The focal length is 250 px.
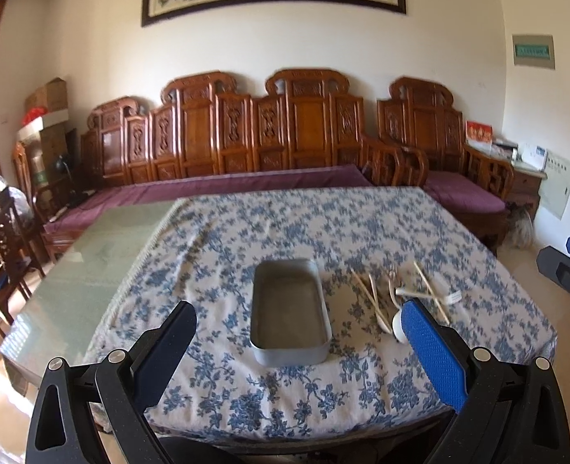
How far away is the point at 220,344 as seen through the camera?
15.35 inches

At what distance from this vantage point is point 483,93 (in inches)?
51.80

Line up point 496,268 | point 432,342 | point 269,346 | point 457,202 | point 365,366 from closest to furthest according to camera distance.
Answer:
point 432,342 → point 365,366 → point 269,346 → point 496,268 → point 457,202

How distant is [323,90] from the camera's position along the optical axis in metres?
1.387

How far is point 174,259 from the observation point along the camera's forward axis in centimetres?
60.6

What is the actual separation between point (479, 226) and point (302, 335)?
122.6 cm

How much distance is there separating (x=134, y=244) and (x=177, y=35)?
1458 mm

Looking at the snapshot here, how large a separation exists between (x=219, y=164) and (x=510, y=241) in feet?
6.962

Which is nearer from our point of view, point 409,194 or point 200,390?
point 200,390

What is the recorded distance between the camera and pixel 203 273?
558 mm

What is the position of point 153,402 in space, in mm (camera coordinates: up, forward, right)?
(-61, 67, -49)

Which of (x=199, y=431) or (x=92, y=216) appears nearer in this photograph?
(x=199, y=431)

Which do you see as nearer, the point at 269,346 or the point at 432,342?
the point at 432,342

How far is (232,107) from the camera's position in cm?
142.5

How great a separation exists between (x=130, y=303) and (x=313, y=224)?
0.530m

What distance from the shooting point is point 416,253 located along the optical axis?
0.581m

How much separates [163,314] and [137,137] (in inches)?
59.90

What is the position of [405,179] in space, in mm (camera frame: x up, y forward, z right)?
(265, 1161, 608)

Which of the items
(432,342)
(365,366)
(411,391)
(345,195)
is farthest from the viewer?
(345,195)

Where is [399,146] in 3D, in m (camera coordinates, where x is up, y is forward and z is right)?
(0.445, 1.173, 0.595)

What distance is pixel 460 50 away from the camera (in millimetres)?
1181

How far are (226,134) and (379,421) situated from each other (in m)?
1.570

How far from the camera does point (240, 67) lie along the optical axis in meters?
1.350
